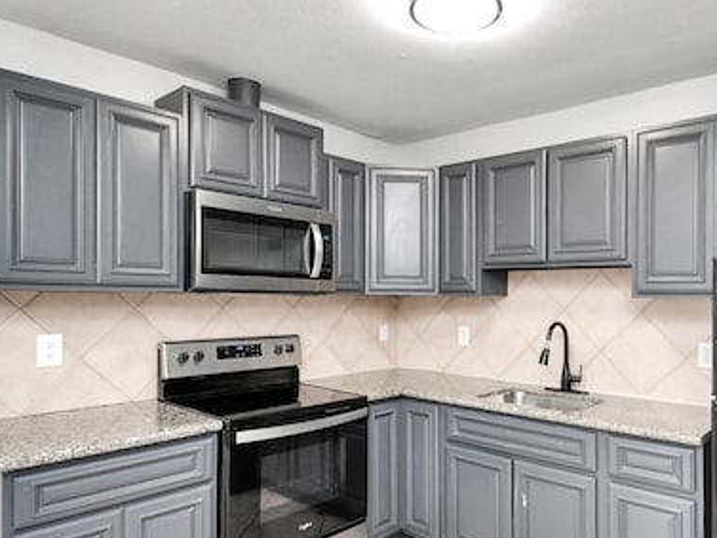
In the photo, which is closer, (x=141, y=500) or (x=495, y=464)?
(x=141, y=500)

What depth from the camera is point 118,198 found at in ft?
7.72

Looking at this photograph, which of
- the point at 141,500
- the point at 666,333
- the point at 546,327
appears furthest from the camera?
the point at 546,327

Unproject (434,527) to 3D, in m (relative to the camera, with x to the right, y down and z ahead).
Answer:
(0.39, 1.32, 2.82)

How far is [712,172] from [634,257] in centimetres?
46

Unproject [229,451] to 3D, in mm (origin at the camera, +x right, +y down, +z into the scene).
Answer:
(-491, 711, 2263)

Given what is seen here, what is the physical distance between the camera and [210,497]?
224 centimetres

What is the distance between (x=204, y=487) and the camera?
7.31ft

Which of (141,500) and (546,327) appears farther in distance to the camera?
(546,327)

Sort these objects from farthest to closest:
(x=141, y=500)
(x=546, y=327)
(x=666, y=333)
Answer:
1. (x=546, y=327)
2. (x=666, y=333)
3. (x=141, y=500)

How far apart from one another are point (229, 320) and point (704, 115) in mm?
2460

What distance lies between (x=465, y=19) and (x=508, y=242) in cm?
127

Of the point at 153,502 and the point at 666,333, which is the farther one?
the point at 666,333

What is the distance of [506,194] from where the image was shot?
9.68ft

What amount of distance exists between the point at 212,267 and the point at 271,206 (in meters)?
0.39

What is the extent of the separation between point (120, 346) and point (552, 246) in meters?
2.03

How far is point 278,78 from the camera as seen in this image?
2.85 metres

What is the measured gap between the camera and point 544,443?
2375 mm

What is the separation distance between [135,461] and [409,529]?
152cm

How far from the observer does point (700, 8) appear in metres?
1.97

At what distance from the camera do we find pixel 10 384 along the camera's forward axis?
2.38m

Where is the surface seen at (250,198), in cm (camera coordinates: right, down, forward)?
(-46, -30, 265)

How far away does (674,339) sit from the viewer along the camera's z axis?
2.52 m
